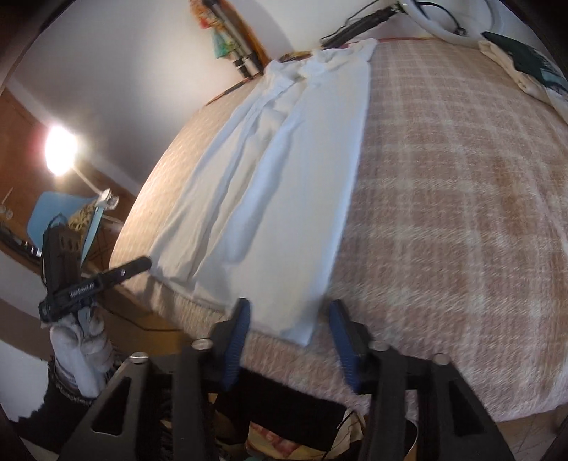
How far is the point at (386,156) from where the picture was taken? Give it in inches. 5.9
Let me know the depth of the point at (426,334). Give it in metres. 0.091
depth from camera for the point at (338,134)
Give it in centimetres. 17.9
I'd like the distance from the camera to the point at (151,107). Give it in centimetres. 69.2
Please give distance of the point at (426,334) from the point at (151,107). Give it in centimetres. 110.5
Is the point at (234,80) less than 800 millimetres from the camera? yes
